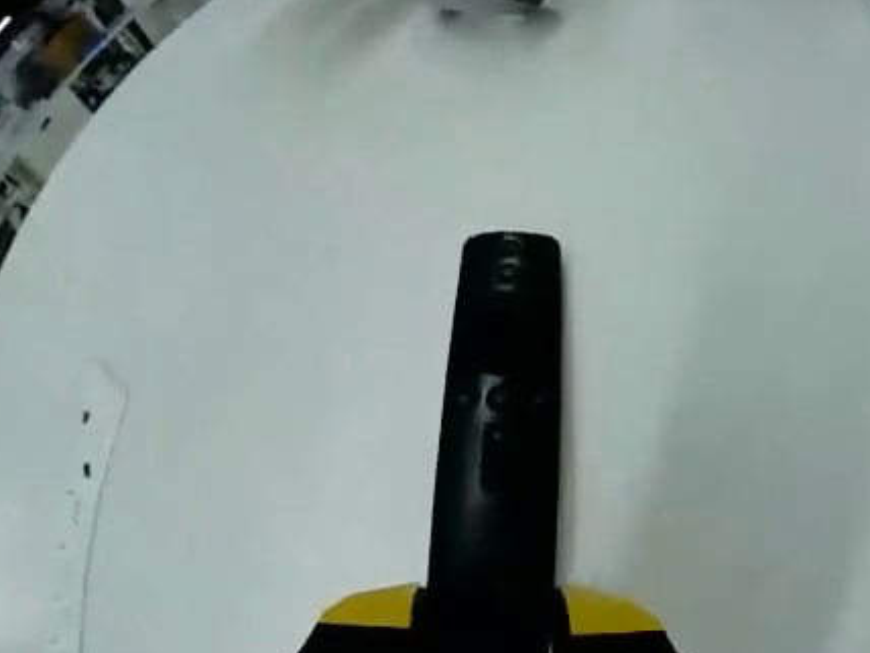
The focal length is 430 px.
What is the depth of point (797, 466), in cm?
13.4
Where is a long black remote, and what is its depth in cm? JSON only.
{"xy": [486, 603], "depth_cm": 10.4}
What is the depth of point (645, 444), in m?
0.145
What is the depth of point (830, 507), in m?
0.127
